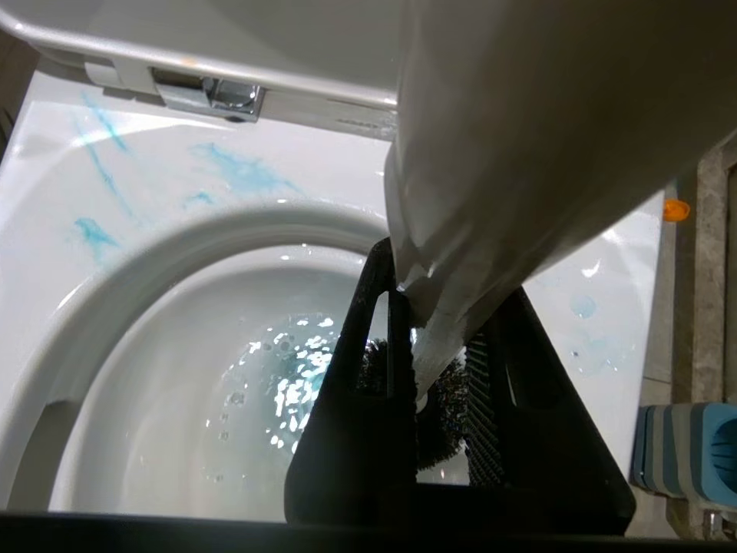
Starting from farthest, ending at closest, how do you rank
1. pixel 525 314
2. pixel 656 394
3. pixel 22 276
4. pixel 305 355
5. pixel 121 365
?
pixel 656 394 → pixel 305 355 → pixel 121 365 → pixel 22 276 → pixel 525 314

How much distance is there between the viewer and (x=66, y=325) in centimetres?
27.7

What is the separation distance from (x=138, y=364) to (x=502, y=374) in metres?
0.320

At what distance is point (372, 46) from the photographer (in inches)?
9.23

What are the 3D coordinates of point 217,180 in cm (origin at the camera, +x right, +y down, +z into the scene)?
(-8.9, -5.6, 29.4)

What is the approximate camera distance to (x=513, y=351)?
3.50 inches

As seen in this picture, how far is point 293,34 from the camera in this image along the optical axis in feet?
0.780

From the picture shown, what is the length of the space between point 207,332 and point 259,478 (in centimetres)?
13.3

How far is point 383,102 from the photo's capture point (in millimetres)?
269

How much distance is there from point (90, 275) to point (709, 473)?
58.4 centimetres

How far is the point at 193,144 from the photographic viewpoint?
0.980ft

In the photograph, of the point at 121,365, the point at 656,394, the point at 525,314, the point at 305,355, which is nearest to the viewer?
the point at 525,314

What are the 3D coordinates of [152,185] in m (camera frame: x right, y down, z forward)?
(-0.126, -0.053, 0.292)

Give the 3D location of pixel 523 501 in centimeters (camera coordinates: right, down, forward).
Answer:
(2.0, 2.9, 6.4)

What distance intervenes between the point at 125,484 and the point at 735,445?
0.582 m

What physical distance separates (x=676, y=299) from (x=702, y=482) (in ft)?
0.956

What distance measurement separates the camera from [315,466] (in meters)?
0.075

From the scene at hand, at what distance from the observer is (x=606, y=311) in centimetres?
28.3

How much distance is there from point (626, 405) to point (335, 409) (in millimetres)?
246

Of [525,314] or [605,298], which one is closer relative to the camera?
[525,314]

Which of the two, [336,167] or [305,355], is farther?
[305,355]

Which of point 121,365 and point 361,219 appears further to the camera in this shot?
point 121,365

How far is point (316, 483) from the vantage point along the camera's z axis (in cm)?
7.2
